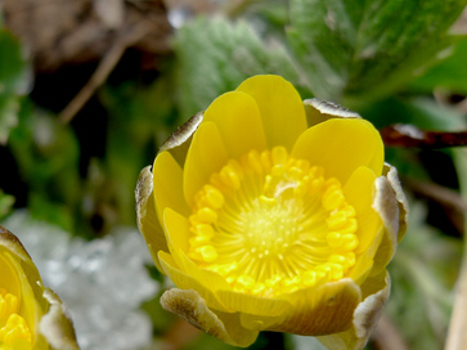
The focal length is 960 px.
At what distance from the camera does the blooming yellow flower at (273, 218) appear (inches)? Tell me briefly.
It's 4.7 inches away.
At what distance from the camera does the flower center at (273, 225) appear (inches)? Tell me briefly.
It's 4.7 inches away.
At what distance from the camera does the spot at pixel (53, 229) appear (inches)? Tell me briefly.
It's 5.5 inches away.
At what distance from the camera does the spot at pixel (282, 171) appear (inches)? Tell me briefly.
It's 4.7 inches away.
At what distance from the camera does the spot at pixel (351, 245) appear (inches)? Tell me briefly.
It's 4.4 inches away.
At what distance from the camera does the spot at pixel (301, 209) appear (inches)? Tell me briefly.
It's 4.7 inches away.
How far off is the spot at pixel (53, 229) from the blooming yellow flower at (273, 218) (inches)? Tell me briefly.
That's roughly 1.4 inches.
